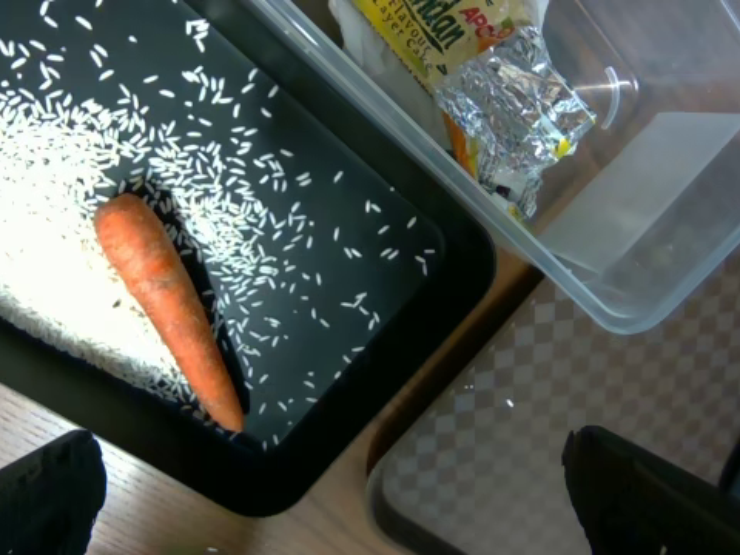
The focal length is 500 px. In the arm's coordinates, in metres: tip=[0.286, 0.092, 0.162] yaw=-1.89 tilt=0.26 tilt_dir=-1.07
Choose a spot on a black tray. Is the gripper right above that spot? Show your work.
Black tray: at (256, 480)
Going straight down, the gripper lands at: (269, 256)
Error right in the picture ~ -0.011 m
Error up in the picture ~ -0.128 m
Picture right, in the arm's axes = (cos(yaw), sin(yaw)) = (cos(-1.89), sin(-1.89)) = (-0.314, -0.949)
Picture up, in the arm's axes = (-sin(yaw), cos(yaw)) = (0.949, -0.314)
Move = error right * picture right + error up * picture up = -0.011 * (-0.314, -0.949) + (-0.128) * (0.949, -0.314) = (-0.118, 0.051) m
Target = tip + move = (0.286, 0.092) + (-0.118, 0.051) = (0.168, 0.143) m
Length of the move = sqrt((-0.118)**2 + 0.051**2) = 0.129 m
Lined up (within 0.02 m)? 0.129 >= 0.02, so no
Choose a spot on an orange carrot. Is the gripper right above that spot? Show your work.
Orange carrot: at (136, 245)
Going straight down, the gripper lands at: (269, 256)
Error right in the picture ~ -0.060 m
Error up in the picture ~ 0.013 m
Picture right, in the arm's axes = (cos(yaw), sin(yaw)) = (cos(-1.89), sin(-1.89)) = (-0.314, -0.949)
Picture up, in the arm's axes = (-sin(yaw), cos(yaw)) = (0.949, -0.314)
Move = error right * picture right + error up * picture up = -0.060 * (-0.314, -0.949) + 0.013 * (0.949, -0.314) = (0.031, 0.053) m
Target = tip + move = (0.286, 0.092) + (0.031, 0.053) = (0.317, 0.145) m
Length of the move = sqrt(0.031**2 + 0.053**2) = 0.061 m
Lined up (within 0.02 m)? 0.061 >= 0.02, so no
